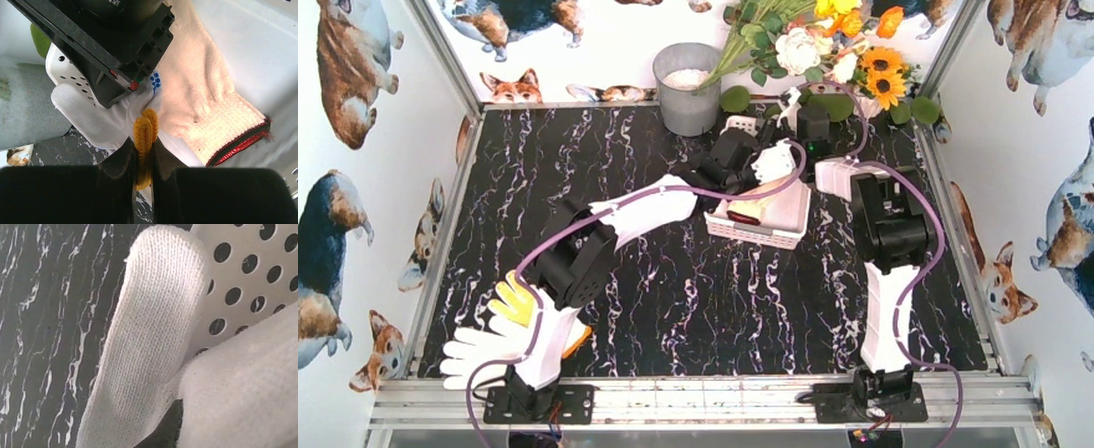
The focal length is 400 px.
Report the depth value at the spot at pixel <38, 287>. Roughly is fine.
I'd say 50 cm.
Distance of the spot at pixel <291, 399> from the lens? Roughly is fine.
Roughly 6 cm from the viewpoint.
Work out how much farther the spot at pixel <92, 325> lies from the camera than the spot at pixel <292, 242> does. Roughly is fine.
Around 22 cm, I think.
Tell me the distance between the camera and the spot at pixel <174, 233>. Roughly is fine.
14 cm from the camera.
